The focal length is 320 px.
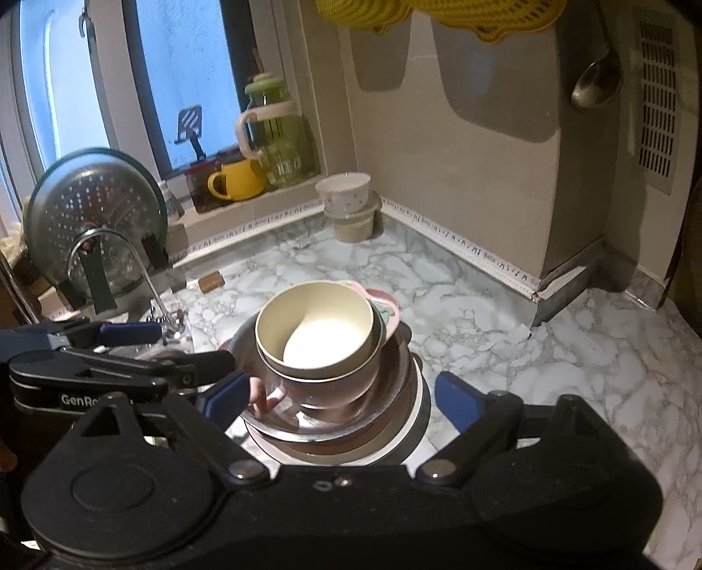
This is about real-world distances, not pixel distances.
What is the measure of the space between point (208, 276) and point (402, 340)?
0.464 meters

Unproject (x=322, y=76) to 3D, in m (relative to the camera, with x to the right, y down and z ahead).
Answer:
(-0.044, -0.457, 0.563)

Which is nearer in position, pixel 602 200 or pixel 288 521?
pixel 288 521

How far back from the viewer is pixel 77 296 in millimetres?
495

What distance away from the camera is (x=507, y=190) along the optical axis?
372 millimetres

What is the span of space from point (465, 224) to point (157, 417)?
0.492m

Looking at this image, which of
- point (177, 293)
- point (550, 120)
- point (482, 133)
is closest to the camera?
point (550, 120)

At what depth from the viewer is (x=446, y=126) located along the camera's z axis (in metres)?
0.416

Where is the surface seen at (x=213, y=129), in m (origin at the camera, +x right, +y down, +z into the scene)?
(-0.289, -0.376, 0.616)

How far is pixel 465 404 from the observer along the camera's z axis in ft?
0.354

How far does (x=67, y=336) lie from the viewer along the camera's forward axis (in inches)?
6.03

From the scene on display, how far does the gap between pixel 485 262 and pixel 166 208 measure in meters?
0.568

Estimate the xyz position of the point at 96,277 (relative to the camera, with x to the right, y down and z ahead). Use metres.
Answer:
(-0.439, -0.037, 0.458)

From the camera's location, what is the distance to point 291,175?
66.1cm

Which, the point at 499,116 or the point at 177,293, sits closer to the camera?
the point at 499,116

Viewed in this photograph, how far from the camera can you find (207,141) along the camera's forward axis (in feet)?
2.007

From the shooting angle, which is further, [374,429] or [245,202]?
[245,202]

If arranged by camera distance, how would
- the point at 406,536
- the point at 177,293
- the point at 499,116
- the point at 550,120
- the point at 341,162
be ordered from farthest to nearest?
the point at 341,162 → the point at 177,293 → the point at 499,116 → the point at 550,120 → the point at 406,536

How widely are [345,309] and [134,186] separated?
1.562ft

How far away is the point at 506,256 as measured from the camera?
423 mm

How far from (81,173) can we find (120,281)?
243 mm

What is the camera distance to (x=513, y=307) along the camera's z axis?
427 mm

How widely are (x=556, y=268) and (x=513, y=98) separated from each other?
23.8cm
